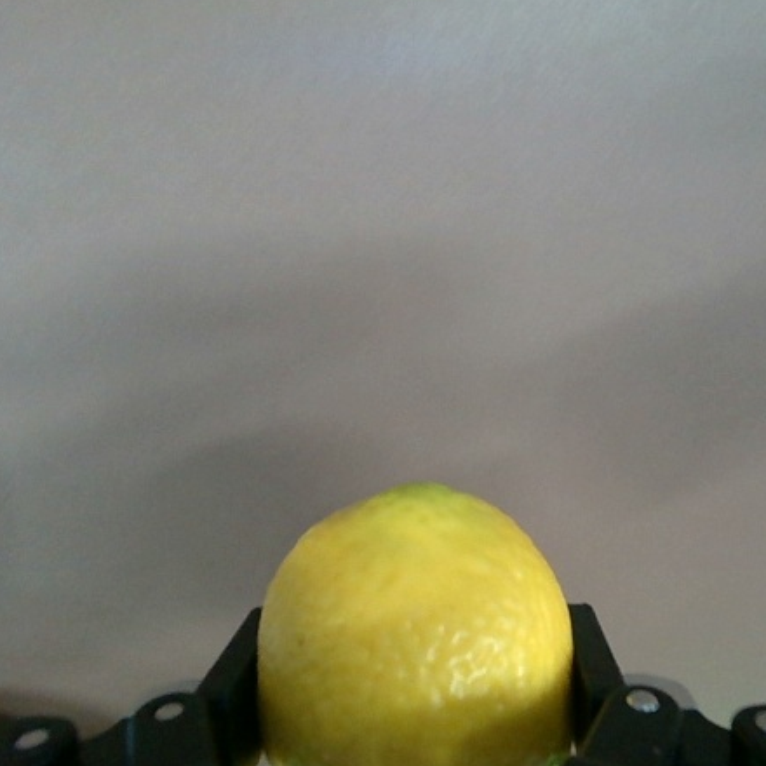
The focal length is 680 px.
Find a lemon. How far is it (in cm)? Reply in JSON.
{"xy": [415, 632], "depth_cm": 11.9}
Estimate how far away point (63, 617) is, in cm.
27.9
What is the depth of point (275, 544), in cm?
27.5
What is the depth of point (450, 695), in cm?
11.5
